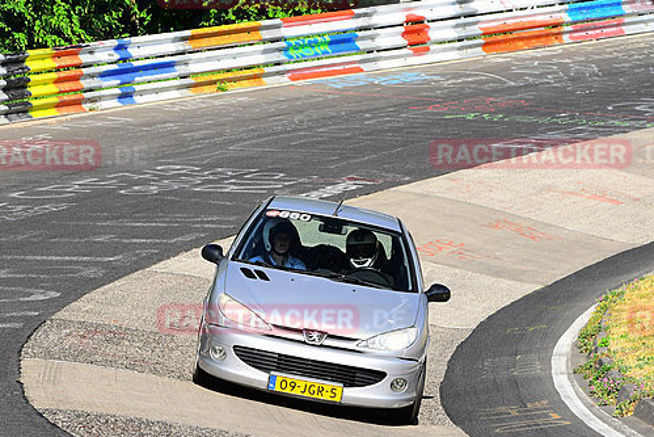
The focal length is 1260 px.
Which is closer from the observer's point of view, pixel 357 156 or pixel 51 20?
pixel 357 156

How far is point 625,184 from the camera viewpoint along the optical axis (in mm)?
19257

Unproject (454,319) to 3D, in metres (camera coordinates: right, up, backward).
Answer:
(1.39, -1.11, -13.87)

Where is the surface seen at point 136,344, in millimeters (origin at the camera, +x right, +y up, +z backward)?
(-1712, -1133, -11303)

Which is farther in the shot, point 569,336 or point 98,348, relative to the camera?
point 569,336

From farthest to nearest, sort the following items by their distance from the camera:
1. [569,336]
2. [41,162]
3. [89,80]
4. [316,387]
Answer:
[89,80] > [41,162] > [569,336] > [316,387]

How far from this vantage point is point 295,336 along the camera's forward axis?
9476 mm

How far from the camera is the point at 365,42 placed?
2627 centimetres

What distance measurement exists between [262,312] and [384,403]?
3.77 feet

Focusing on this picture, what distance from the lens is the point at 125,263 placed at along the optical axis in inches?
548

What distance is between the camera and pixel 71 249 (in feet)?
46.7

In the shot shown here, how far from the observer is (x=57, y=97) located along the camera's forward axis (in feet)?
73.2

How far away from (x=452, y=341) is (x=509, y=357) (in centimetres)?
91

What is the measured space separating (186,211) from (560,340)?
5649mm

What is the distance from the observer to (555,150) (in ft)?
66.6

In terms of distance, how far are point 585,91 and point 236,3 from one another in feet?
30.0

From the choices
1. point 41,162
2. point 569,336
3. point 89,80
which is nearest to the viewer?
point 569,336

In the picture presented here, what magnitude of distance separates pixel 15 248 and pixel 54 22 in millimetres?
12160

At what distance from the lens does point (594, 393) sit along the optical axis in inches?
436

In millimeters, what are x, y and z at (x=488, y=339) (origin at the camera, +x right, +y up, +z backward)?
(1656, -1238, -13016)

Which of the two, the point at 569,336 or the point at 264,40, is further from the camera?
the point at 264,40

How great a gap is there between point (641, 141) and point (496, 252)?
5853mm

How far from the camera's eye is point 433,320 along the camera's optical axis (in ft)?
45.3
